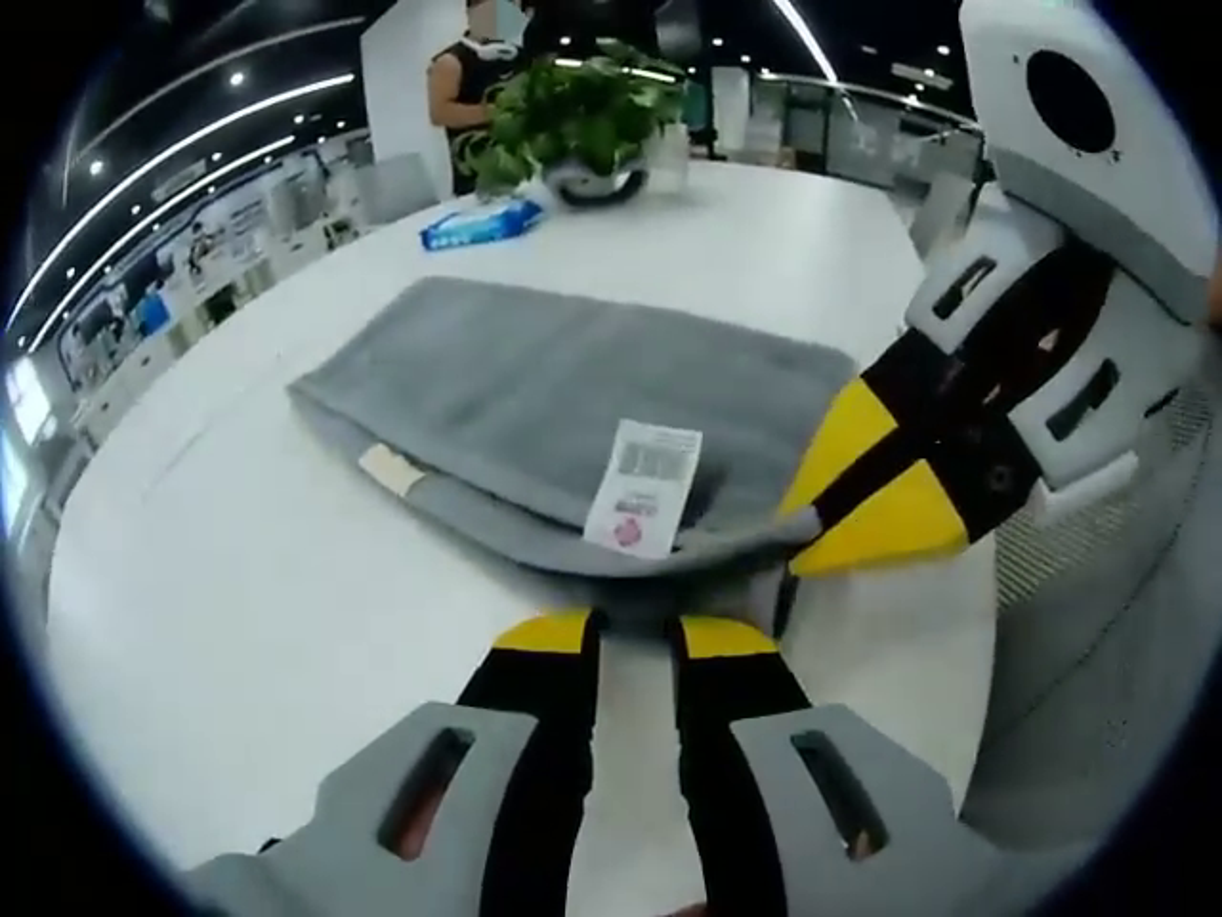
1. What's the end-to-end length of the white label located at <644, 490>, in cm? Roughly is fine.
5
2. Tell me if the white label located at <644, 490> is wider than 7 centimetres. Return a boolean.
False
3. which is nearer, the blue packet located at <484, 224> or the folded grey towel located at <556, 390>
folded grey towel
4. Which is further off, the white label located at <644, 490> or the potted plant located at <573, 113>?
potted plant
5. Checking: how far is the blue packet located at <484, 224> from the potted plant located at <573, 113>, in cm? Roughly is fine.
22
